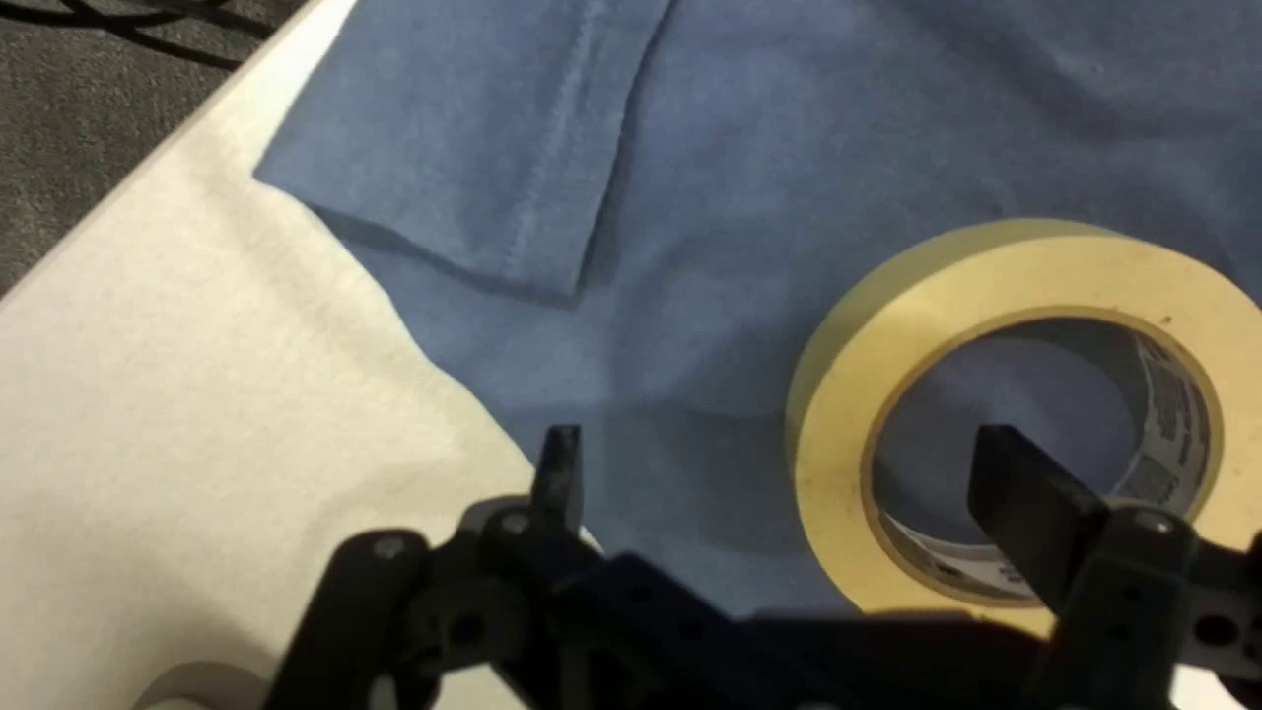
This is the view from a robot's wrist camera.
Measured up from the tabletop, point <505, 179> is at 2.9cm.
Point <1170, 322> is 2.3cm above the tabletop.
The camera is 17.6cm above the tabletop.
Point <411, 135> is 3.2cm above the tabletop.
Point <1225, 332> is 2.3cm above the tabletop.
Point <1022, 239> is 2.4cm above the tabletop.
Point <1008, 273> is 2.6cm above the tabletop.
